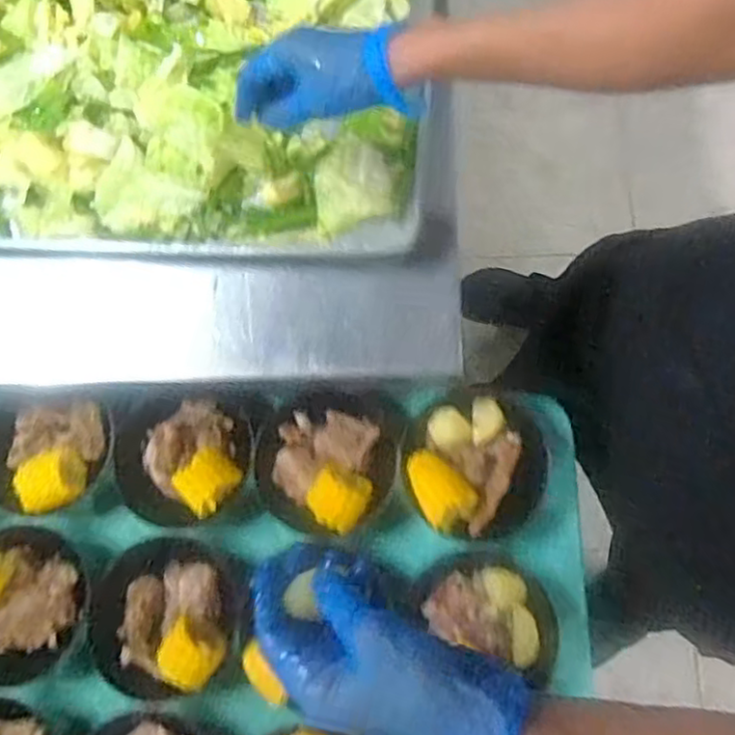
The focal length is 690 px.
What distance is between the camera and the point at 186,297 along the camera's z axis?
667 millimetres

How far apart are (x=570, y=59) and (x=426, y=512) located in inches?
16.11

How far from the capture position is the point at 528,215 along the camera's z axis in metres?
1.516

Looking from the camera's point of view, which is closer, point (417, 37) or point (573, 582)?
point (417, 37)

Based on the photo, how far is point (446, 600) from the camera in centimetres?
67.5

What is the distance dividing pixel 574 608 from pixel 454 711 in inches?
12.18

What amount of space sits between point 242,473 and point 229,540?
0.078 m

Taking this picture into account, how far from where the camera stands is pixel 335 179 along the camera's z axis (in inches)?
24.52

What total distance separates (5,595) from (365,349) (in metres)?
0.414

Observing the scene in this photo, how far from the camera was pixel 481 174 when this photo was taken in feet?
4.873

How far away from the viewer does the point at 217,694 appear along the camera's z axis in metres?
0.716

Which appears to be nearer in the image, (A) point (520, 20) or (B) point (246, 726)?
(A) point (520, 20)

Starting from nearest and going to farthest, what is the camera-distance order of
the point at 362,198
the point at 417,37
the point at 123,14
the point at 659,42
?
1. the point at 659,42
2. the point at 417,37
3. the point at 362,198
4. the point at 123,14

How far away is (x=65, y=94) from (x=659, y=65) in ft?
1.865

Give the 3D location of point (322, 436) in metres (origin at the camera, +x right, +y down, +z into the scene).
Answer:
(-0.043, 0.063, 0.707)

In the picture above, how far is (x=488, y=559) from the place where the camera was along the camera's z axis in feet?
2.228

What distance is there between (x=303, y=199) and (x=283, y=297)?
9.7 cm

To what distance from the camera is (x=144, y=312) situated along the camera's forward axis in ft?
2.219

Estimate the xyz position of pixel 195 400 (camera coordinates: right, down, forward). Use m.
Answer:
(-0.177, 0.029, 0.737)

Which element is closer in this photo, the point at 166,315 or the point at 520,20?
the point at 520,20

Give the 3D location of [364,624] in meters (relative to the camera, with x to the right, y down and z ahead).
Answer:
(-0.001, 0.137, 0.405)

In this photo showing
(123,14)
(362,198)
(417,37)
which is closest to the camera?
(417,37)

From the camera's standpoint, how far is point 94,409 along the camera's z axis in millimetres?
745
